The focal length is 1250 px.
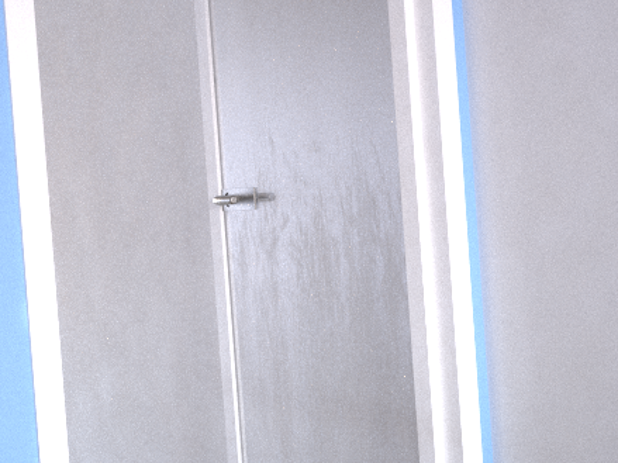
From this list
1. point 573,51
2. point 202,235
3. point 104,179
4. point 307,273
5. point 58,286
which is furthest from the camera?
point 58,286

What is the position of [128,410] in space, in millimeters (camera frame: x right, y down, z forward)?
(-677, 672, 4713)

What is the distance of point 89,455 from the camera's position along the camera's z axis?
5105 mm

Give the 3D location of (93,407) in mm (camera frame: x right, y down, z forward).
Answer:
(-862, 704, 5019)

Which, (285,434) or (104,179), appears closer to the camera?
(285,434)

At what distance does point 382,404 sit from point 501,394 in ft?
1.09

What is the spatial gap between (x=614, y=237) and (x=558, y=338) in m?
0.29

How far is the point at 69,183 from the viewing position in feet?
16.6

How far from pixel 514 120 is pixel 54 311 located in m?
1.08

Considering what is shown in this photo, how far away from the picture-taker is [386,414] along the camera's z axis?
3024mm

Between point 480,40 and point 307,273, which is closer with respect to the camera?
point 480,40

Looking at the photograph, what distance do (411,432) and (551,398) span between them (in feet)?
1.31

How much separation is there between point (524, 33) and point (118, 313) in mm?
2478

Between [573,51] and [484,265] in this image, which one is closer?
[573,51]

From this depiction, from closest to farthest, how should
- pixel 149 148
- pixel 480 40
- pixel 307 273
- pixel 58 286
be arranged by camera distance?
pixel 480 40 < pixel 307 273 < pixel 149 148 < pixel 58 286

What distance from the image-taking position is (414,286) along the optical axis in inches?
113

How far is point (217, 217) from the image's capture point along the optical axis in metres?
3.57

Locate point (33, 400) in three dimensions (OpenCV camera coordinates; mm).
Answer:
(-508, 311, 2313)

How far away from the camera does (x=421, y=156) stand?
112 inches

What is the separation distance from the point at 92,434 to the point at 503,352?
2.65 meters

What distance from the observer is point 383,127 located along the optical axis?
9.64 feet

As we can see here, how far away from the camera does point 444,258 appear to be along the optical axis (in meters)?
2.82

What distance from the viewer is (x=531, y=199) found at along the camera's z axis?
2692 millimetres
